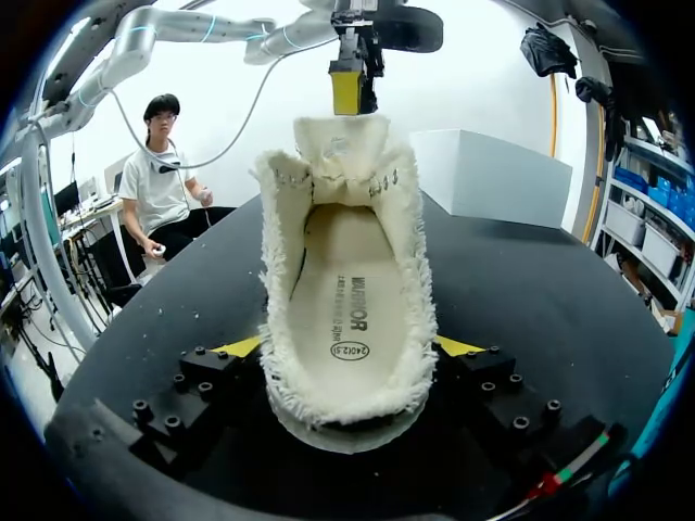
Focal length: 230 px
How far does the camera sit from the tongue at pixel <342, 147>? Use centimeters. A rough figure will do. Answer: ~16 centimeters
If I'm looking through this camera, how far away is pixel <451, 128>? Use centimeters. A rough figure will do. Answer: ~125 centimeters
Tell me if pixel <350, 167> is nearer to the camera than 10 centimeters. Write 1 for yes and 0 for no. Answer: 0
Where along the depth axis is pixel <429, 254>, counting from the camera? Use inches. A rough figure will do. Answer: ~9 inches
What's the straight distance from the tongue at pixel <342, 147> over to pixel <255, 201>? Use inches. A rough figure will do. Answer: ~12 inches
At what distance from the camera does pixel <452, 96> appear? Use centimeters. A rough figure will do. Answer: ~113 centimeters
